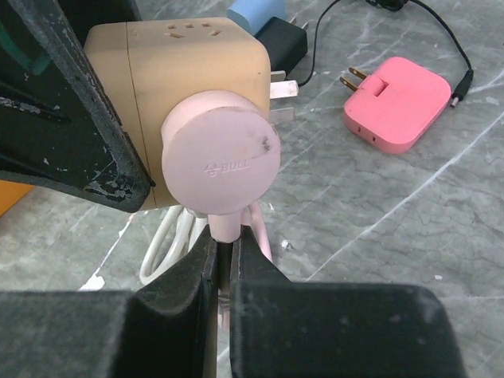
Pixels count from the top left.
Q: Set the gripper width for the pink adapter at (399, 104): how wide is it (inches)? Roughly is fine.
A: 2
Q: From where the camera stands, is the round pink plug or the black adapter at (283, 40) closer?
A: round pink plug
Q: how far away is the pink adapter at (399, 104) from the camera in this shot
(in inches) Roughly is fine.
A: 10
